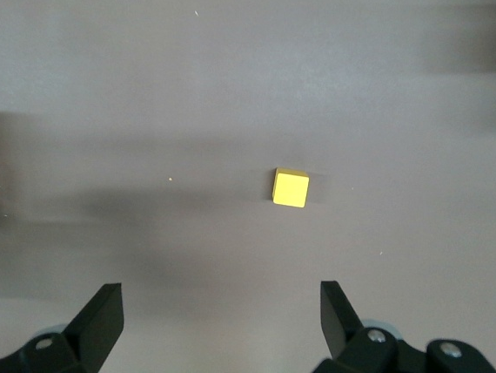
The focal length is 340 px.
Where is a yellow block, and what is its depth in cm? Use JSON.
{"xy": [291, 181], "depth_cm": 52.9}
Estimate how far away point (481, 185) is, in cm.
56.4
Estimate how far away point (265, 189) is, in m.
0.581
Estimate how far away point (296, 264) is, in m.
0.604
